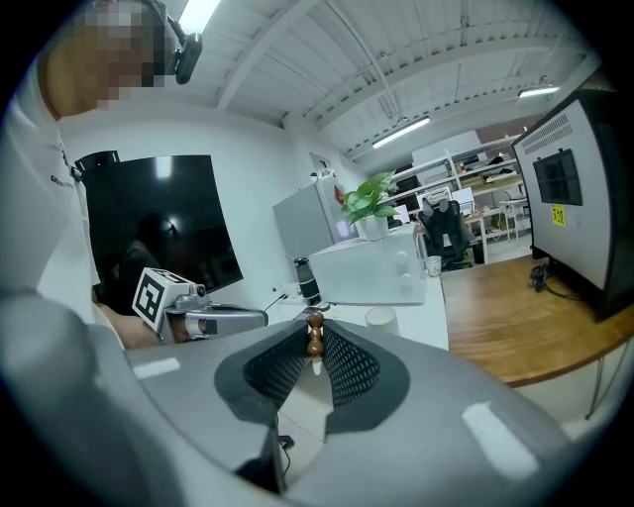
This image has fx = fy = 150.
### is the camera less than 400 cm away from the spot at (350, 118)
Yep.

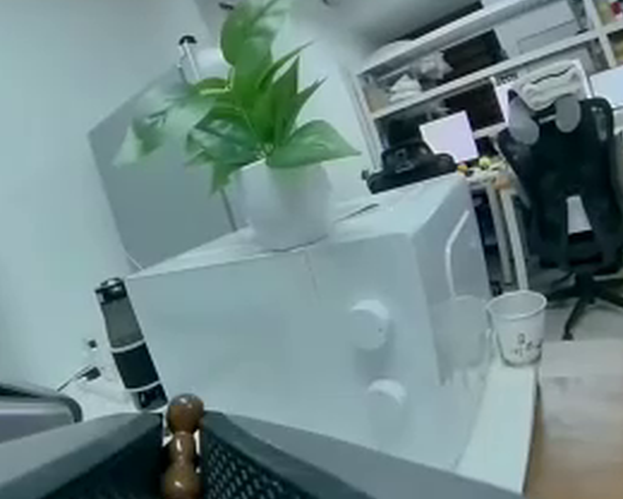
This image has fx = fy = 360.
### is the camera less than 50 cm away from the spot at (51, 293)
Nope.

